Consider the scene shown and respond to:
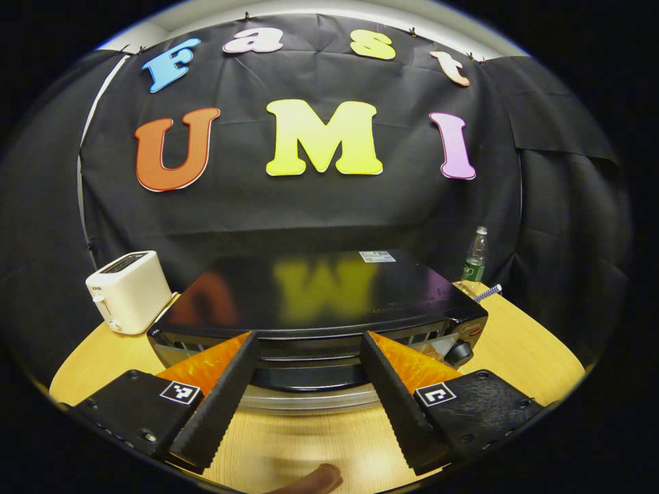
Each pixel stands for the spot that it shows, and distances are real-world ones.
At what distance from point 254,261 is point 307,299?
5.05 inches

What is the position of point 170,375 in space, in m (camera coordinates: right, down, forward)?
(-0.078, 0.073, 0.069)

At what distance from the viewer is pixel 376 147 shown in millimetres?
552

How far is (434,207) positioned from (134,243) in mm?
939

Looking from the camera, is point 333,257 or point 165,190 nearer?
point 333,257

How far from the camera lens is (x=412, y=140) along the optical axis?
0.56m

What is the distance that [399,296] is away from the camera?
0.653ft

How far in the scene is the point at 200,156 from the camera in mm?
470

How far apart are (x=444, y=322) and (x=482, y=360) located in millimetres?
251

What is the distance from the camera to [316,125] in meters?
0.51

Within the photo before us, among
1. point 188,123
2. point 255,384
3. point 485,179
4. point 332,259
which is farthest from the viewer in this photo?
point 485,179

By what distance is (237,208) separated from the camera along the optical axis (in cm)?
52.4

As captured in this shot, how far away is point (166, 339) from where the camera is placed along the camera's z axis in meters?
0.13

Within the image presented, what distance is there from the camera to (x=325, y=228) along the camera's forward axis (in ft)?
1.89

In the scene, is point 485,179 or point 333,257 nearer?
point 333,257

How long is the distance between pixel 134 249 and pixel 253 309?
61.1 centimetres

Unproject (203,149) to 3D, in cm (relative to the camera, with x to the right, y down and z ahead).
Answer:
(-33.5, -30.5, 46.7)

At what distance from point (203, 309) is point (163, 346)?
5.7 cm

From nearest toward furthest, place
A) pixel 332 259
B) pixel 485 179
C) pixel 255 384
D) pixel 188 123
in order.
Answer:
pixel 255 384
pixel 332 259
pixel 188 123
pixel 485 179

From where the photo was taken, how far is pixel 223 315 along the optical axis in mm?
163

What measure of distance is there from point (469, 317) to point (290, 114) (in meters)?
0.63

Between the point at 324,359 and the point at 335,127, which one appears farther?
the point at 335,127

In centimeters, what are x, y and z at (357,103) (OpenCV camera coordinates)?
(9.0, -47.8, 51.4)
